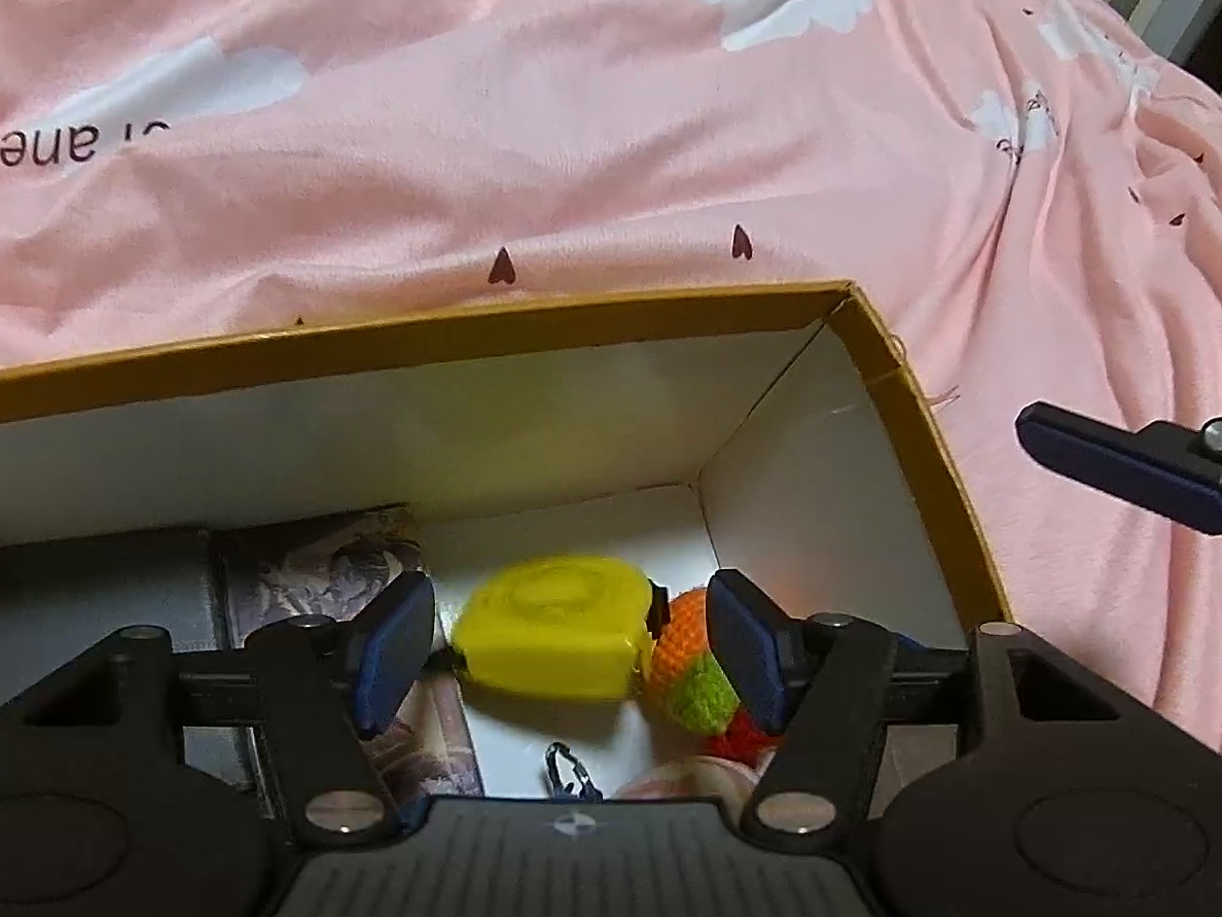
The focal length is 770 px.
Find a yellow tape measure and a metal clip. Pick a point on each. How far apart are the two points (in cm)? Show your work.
Yellow tape measure: at (550, 632), depth ≈ 19.4 cm
Metal clip: at (564, 766), depth ≈ 20.8 cm
Gap across the image ≈ 4.7 cm
Depth gap = 20.8 − 19.4 = 1.4 cm
Straight-line distance = √(gap across the image² + depth gap²) = √(4.7² + 1.4²) = 4.9 cm
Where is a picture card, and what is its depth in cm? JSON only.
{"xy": [324, 560], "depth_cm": 20.2}
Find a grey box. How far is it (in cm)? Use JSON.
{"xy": [96, 593], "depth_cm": 17.1}
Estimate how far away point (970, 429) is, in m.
0.25
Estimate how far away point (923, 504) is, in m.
0.16
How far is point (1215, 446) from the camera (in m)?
0.11
